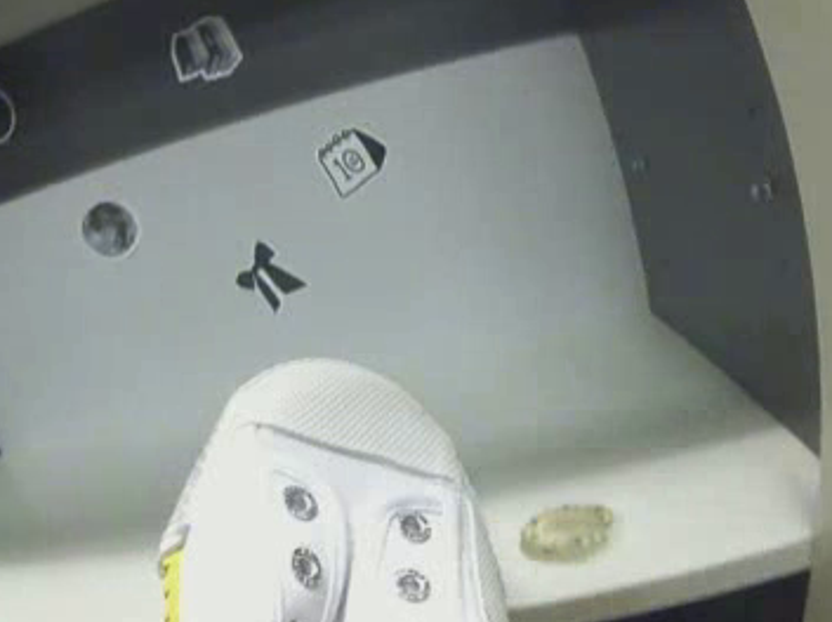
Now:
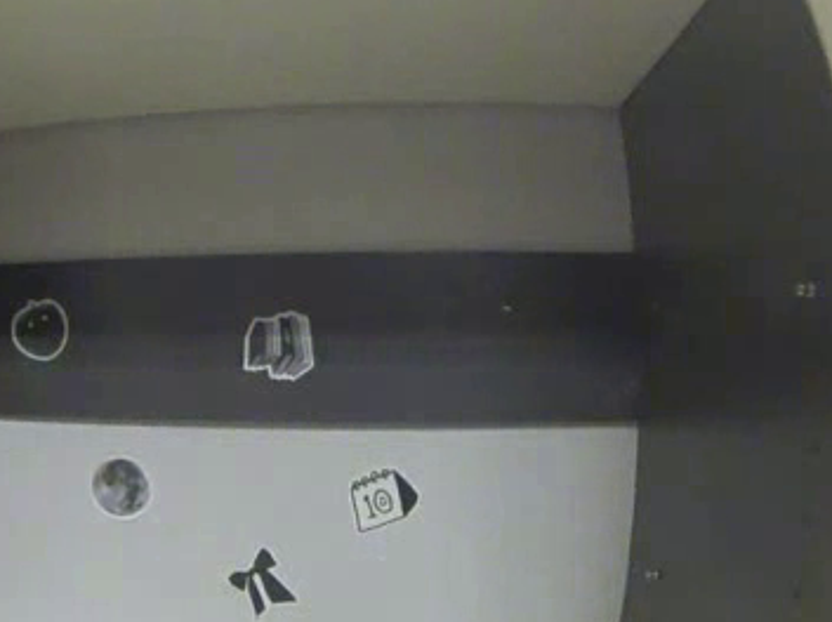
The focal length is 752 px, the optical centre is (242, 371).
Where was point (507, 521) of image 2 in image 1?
[481, 147]
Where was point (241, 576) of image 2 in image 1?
[247, 276]
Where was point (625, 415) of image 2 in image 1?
[560, 25]
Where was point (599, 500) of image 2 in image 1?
[565, 106]
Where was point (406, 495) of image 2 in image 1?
[373, 149]
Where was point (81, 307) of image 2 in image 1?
[17, 84]
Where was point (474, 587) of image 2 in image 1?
[473, 218]
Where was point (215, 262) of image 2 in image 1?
[117, 3]
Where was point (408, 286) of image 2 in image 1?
out of view
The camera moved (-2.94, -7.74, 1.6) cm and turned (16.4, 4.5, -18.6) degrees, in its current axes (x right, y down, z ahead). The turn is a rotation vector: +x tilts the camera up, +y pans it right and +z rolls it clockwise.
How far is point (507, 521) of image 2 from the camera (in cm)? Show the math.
Match in image 1: (481, 147)
Lens distortion: too large to triangulate
Depth ~ 42.1 cm
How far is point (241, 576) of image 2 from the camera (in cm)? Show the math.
Match in image 1: (247, 276)
Lens distortion: too large to triangulate
Depth ~ 45.0 cm
